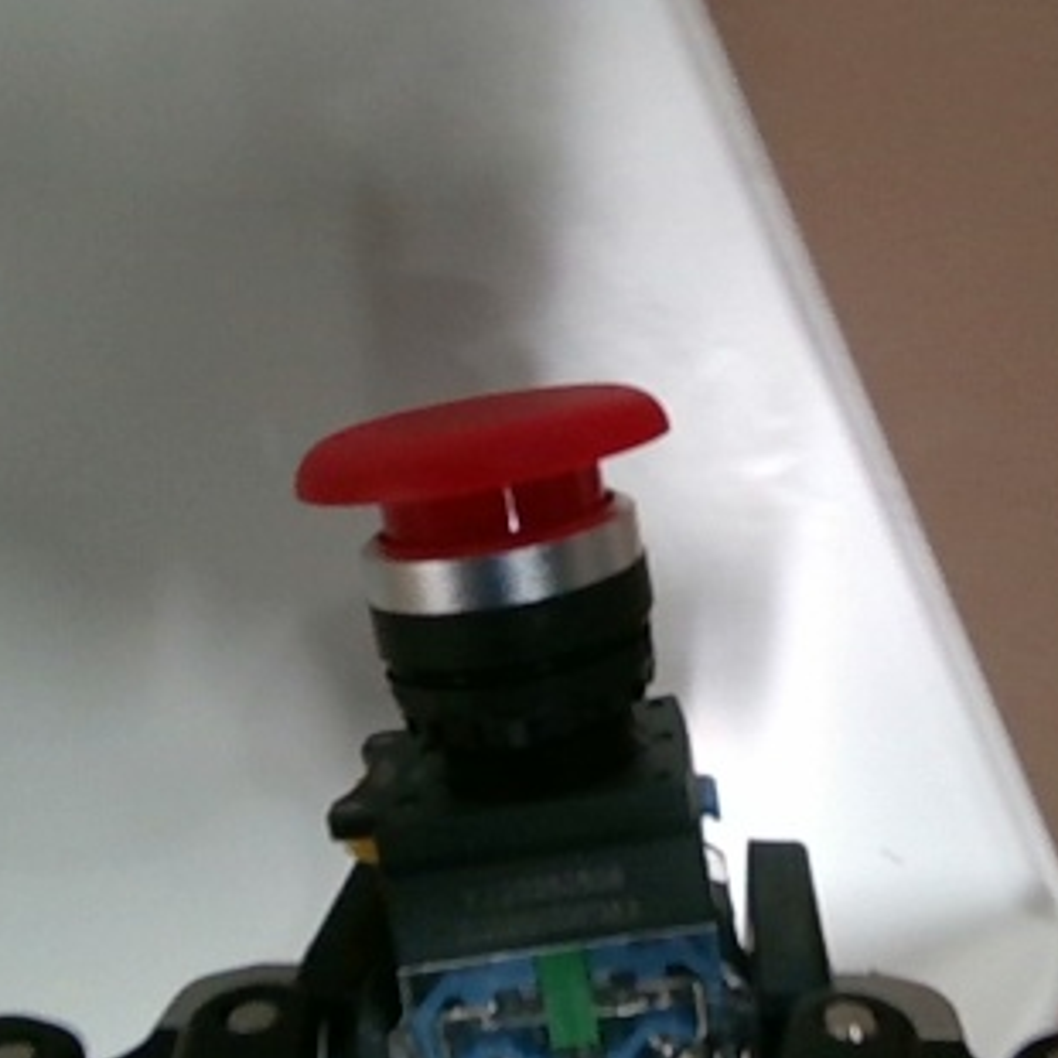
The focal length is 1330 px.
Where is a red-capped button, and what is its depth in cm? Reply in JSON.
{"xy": [493, 469], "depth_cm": 13.0}
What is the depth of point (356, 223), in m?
0.20
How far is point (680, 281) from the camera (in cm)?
20.4
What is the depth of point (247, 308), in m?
0.19
